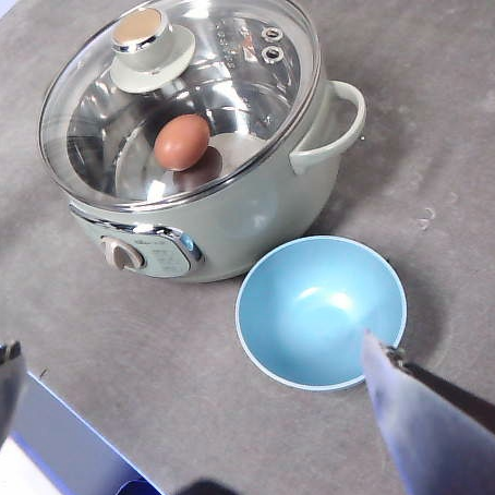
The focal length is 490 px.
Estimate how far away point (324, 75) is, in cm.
36.2
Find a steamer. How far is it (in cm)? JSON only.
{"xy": [212, 207], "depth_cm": 34.5}
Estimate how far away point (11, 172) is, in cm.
62.8
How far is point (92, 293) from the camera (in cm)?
49.5
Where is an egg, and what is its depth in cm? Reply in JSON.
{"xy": [181, 141], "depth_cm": 43.5}
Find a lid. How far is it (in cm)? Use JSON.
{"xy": [255, 77], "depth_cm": 45.4}
